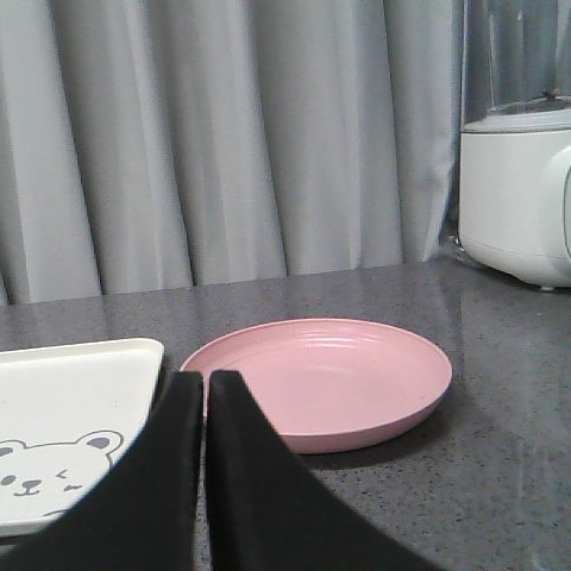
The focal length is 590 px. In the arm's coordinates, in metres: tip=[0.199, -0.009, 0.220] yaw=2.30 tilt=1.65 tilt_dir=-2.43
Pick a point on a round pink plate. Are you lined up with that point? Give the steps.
Round pink plate: at (327, 380)
Where the gripper would land if it went straight down: below the image
Error right in the image ≈ 0.081 m
Error up in the image ≈ 0.317 m
Image right, in the arm's axes = (cos(yaw), sin(yaw)) = (cos(2.30), sin(2.30)) = (-0.666, 0.746)
Image up, in the arm's axes = (-sin(yaw), cos(yaw)) = (-0.746, -0.666)
Move = error right · image right + error up · image up = 0.081 · (-0.666, 0.746) + 0.317 · (-0.746, -0.666) = (-0.290, -0.151) m
New position = tip + move = (0.199, -0.009) + (-0.290, -0.151) = (-0.091, -0.160) m
Length of the move = √((-0.290)² + (-0.151)²) = 0.327 m
Lined up (within 0.02 m)? 0.327 ≥ 0.02, so no
